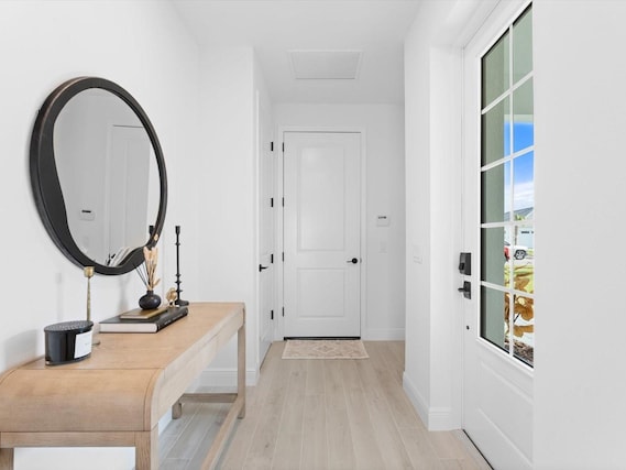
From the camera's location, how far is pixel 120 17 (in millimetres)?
1917

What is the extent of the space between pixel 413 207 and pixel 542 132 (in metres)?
1.53

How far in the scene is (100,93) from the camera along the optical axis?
1.71m

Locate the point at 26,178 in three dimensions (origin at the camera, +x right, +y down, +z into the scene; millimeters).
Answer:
(-926, -182, 1306)

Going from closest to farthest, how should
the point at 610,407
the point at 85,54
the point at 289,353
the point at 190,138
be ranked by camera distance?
the point at 610,407 → the point at 85,54 → the point at 190,138 → the point at 289,353

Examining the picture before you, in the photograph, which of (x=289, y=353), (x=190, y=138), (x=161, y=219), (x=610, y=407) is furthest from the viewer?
(x=289, y=353)

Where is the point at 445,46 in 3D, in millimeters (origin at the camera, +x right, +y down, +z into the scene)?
(765, -1089, 2253)

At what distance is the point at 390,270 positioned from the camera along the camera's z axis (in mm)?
4349

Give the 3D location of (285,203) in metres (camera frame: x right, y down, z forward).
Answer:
(-0.30, -0.35, 4.34)

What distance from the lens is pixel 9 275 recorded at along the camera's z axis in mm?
1243

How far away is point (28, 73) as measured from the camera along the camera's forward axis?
132 cm

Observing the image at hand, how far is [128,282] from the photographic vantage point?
2001 millimetres

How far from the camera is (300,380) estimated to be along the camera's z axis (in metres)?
3.11

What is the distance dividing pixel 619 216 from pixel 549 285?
1.04ft

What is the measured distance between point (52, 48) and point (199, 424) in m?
2.06

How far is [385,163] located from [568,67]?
337 centimetres

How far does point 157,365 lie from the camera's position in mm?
1211

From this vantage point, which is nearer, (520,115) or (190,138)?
(520,115)

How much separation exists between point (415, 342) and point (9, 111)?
237 centimetres

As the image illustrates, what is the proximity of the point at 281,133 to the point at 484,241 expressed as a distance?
2855 millimetres

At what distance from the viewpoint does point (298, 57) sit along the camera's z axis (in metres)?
3.22

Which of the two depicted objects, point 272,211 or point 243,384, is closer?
point 243,384

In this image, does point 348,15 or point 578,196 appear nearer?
point 578,196
